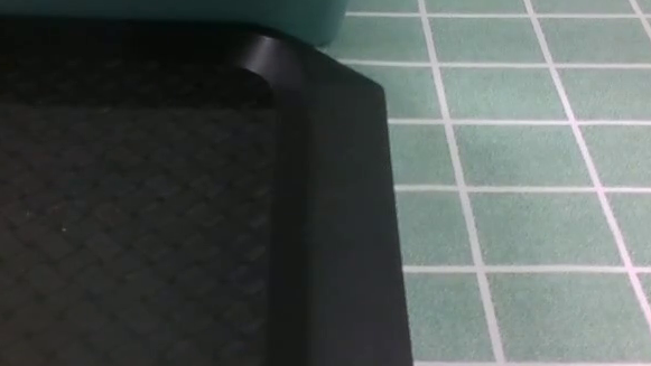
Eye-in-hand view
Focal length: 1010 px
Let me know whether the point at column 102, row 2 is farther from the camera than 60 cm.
No.
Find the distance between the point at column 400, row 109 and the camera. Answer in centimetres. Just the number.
39.1
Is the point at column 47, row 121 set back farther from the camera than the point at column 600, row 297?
Yes.
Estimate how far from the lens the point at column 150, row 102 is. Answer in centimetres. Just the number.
38.7
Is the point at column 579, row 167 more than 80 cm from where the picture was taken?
No.
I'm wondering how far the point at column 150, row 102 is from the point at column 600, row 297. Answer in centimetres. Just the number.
18.1
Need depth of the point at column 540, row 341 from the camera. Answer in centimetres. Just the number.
29.8
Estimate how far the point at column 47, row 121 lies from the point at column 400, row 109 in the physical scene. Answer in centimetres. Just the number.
13.2
